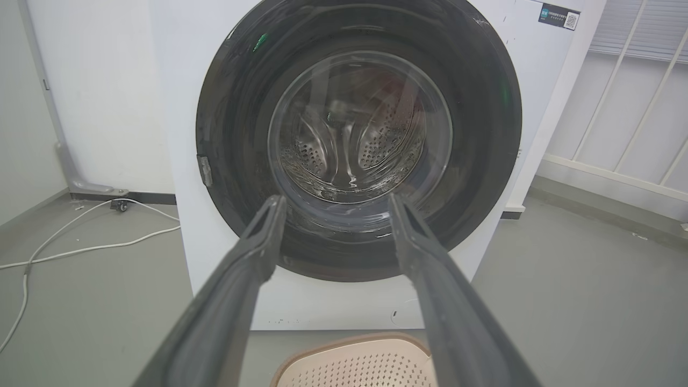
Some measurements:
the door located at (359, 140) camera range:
0.48 m
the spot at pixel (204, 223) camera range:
0.47 m
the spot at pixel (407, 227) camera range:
0.08 m
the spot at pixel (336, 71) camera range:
0.39 m
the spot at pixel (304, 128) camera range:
0.45 m
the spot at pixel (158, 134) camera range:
0.95 m
